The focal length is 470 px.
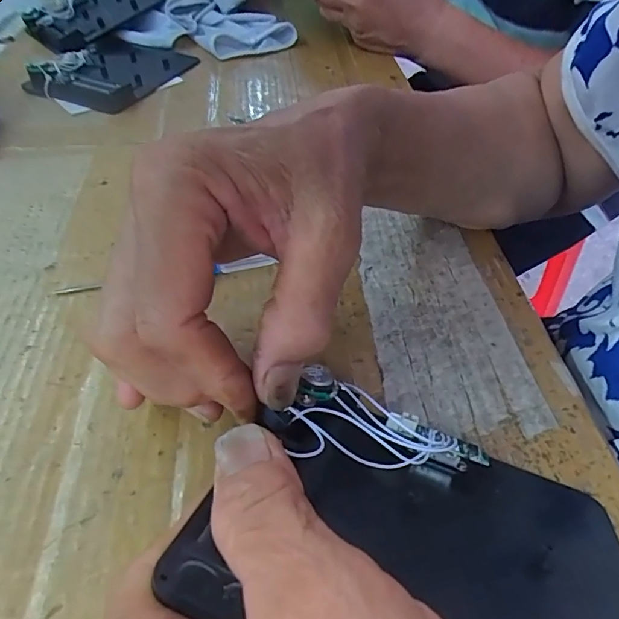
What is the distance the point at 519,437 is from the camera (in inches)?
8.09

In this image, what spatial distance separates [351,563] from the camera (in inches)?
3.39

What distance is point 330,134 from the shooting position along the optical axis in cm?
16.5

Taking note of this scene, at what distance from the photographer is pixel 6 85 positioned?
1.492 ft

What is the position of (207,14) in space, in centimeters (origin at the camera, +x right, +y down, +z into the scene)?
(-11.9, -34.3, 54.5)

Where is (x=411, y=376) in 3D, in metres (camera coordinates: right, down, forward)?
(0.049, 0.032, 0.226)

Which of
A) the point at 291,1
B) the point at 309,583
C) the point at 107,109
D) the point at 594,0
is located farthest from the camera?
the point at 291,1

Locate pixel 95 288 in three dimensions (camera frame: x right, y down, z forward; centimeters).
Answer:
(-12.1, -1.2, 26.4)

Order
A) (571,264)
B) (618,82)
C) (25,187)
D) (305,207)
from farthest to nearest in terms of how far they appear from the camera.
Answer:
(571,264) > (25,187) > (618,82) > (305,207)

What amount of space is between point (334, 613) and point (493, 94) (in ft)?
0.99

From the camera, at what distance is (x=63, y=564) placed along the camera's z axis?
17.0 cm

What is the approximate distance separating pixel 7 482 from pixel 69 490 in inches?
1.04

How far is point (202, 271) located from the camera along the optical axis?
141 millimetres

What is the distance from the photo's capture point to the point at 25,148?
37.5 centimetres

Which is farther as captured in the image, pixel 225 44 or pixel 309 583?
pixel 225 44

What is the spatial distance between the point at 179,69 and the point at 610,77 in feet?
1.27

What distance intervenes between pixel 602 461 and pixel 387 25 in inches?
17.73

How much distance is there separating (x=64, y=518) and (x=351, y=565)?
0.471 ft

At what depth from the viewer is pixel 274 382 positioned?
0.15 metres

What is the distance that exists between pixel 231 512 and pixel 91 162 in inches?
12.99

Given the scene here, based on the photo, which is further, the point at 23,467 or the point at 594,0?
the point at 594,0

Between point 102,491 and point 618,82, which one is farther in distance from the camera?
point 618,82

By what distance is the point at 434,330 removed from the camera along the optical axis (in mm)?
246
